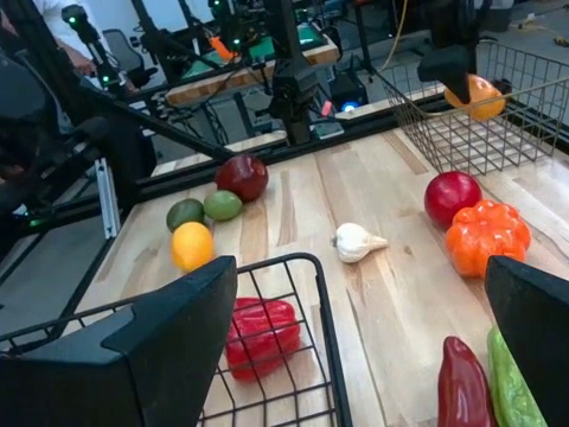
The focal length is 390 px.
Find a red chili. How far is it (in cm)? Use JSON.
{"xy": [470, 399], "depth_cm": 26.5}
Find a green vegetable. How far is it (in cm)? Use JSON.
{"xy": [222, 202], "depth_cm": 59.7}
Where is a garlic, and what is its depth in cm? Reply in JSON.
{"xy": [353, 242], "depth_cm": 44.4}
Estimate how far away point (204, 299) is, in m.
0.084
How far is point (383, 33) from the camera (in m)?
4.180
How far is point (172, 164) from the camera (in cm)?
88.4
